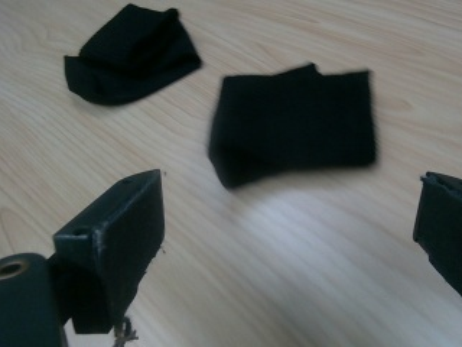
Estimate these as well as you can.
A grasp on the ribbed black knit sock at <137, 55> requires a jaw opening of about 4.2 in.
